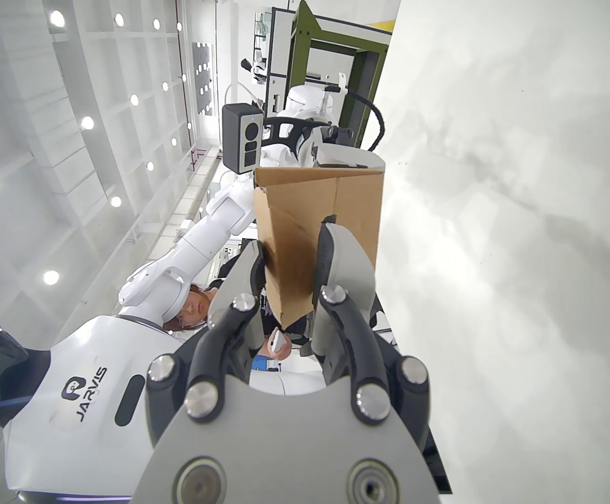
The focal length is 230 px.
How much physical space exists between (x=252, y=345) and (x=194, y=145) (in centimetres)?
750.6

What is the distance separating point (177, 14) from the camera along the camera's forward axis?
504.1 cm

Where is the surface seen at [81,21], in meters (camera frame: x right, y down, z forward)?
(-3.159, -3.298, 2.973)

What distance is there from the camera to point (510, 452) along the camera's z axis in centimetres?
19.3

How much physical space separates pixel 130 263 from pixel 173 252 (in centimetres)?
503.9

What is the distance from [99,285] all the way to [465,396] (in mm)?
5173

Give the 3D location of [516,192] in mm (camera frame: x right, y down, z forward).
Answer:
(229, -50, 214)

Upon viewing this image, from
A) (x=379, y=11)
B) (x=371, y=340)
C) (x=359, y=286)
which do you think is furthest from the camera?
(x=379, y=11)

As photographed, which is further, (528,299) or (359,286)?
(528,299)

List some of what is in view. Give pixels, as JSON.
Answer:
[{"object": "carton", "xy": [354, 210]}]

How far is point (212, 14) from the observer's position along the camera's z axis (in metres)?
4.98

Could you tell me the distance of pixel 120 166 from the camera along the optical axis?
4220 millimetres

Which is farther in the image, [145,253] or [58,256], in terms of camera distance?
[145,253]

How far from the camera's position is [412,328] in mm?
375

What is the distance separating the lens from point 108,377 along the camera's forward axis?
1.074ft

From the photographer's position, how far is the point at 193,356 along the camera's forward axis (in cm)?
7.2

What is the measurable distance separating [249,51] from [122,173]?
406.3cm

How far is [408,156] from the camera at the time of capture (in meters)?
0.40
